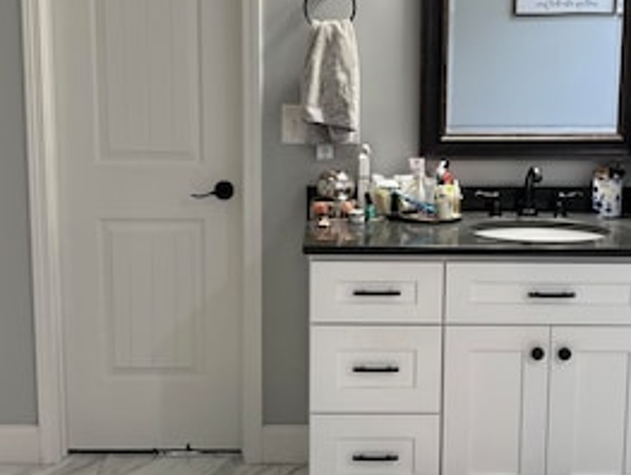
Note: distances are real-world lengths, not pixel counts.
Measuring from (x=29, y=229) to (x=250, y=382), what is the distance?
2.90 ft

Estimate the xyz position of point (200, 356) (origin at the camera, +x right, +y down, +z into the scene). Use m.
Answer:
(-0.39, 0.40, 3.81)

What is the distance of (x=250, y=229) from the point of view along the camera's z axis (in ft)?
12.0

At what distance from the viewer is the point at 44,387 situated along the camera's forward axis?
376 cm

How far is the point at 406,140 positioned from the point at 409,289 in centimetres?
64

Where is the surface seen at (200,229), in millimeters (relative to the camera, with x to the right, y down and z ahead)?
(-383, -29, 3728)

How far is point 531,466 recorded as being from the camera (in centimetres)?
326

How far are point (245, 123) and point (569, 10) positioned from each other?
109 centimetres

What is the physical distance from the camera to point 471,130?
3589 millimetres

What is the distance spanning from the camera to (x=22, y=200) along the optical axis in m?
3.64

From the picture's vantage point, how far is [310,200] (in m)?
3.61

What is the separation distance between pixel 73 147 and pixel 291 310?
89cm

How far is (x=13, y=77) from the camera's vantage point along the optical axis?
356 cm

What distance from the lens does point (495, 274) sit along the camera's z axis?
3.15 m

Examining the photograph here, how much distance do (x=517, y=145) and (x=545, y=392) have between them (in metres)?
0.83

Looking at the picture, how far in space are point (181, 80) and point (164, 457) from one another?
1.29 metres

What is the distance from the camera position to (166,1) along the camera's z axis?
3.58 metres

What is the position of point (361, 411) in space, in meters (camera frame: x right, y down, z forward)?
(0.13, 0.50, 3.25)
